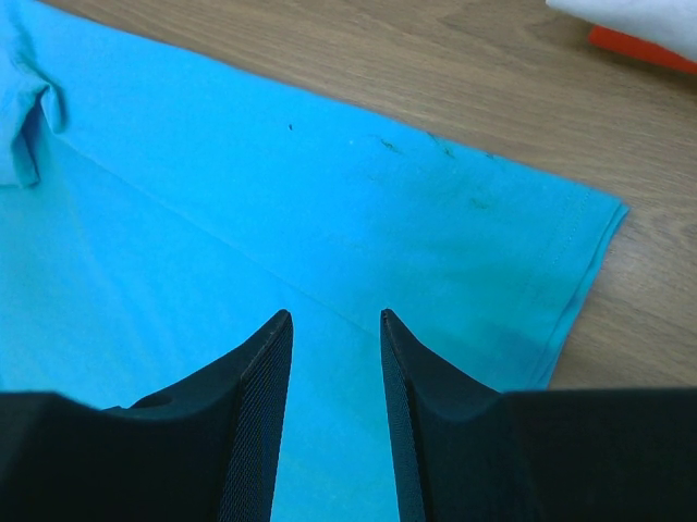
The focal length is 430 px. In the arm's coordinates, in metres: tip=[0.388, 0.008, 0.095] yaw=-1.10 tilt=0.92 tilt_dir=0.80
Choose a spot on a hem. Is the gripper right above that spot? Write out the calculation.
Hem: pixel (566, 272)
Spot straight below the gripper: (399, 298)
Offset right in the picture: about 0.078 m
Offset up in the picture: about 0.013 m
Picture right, in the arm's axes = (cos(yaw), sin(yaw)) = (cos(-1.10), sin(-1.10)) = (0.454, -0.891)
Picture up, in the arm's axes = (-sin(yaw), cos(yaw)) = (0.891, 0.454)
Move = offset right * picture right + offset up * picture up = 0.078 * (0.454, -0.891) + 0.013 * (0.891, 0.454) = (0.047, -0.064) m
New position = tip + move = (0.388, 0.008) + (0.047, -0.064) = (0.435, -0.056) m
Distance to move = sqrt(0.047^2 + (-0.064)^2) = 0.079 m
Lined up (within 0.02 m)? 0.079 >= 0.02, so no
